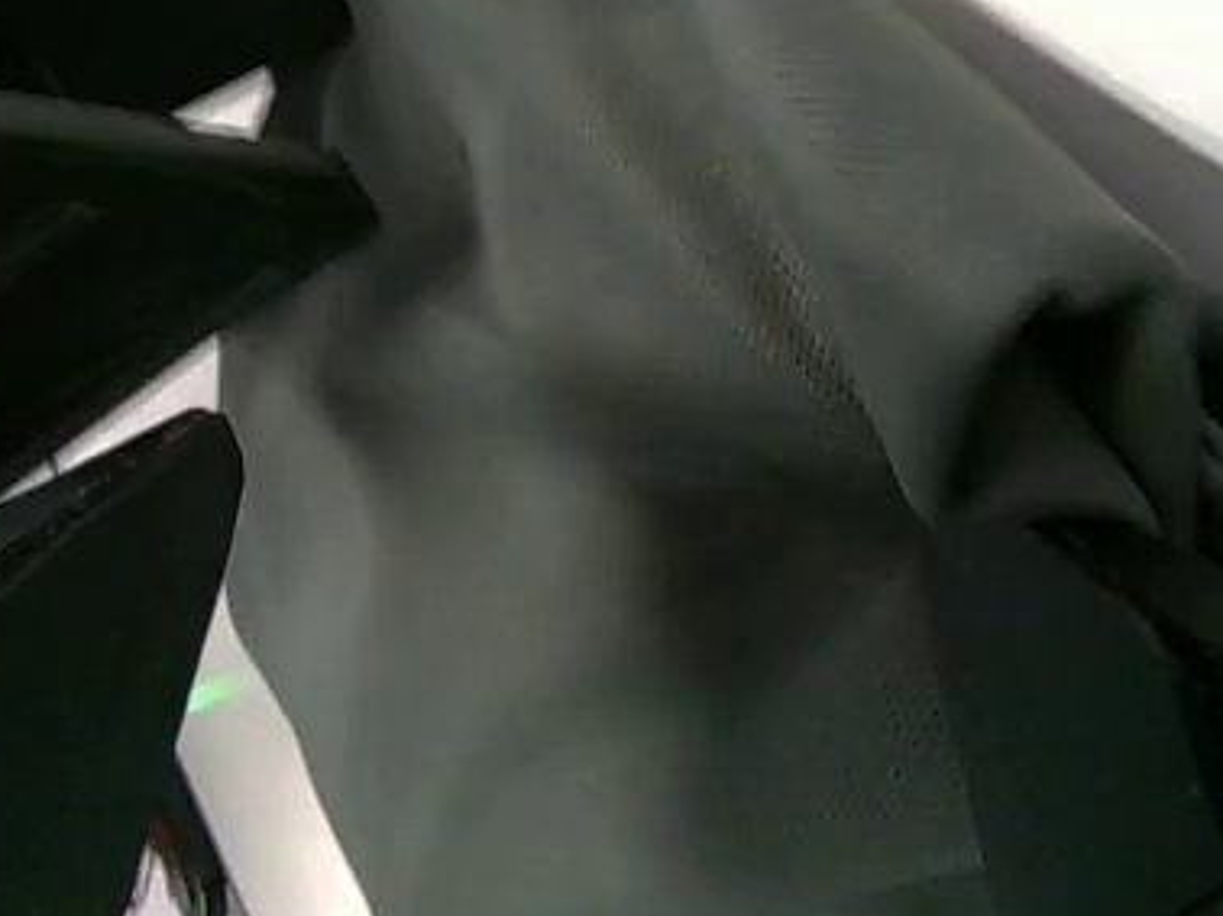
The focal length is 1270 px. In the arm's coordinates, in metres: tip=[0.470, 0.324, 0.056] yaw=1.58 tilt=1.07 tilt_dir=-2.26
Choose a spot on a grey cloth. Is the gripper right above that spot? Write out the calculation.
Grey cloth: pixel (732, 292)
Where the gripper would land: (696, 404)
Gap right in the picture ~ 0.005 m
Gap up in the picture ~ 0.016 m
Picture right, in the arm's axes = (cos(yaw), sin(yaw)) = (cos(1.58), sin(1.58)) = (-0.009, 1.000)
Picture up, in the arm's axes = (-sin(yaw), cos(yaw)) = (-1.000, -0.009)
Move = gap right * picture right + gap up * picture up = 0.005 * (-0.009, 1.000) + 0.016 * (-1.000, -0.009) = (-0.016, 0.005) m
Target = tip + move = (0.470, 0.324) + (-0.016, 0.005) = (0.454, 0.329) m
Distance to move = sqrt((-0.016)**2 + 0.005**2) = 0.017 m
Lined up (within 0.02 m)? 0.017 < 0.02, so yes
